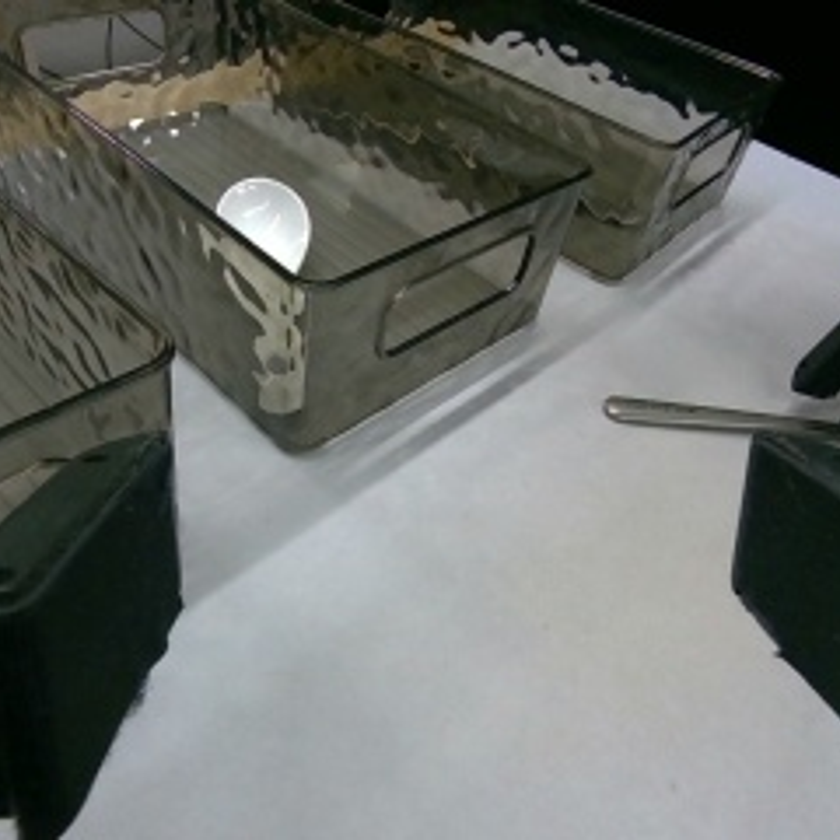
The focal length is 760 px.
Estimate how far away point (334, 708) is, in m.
0.213
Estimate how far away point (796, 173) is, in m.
0.524
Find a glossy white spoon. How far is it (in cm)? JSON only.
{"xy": [260, 218], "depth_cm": 34.7}
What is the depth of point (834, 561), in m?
0.078
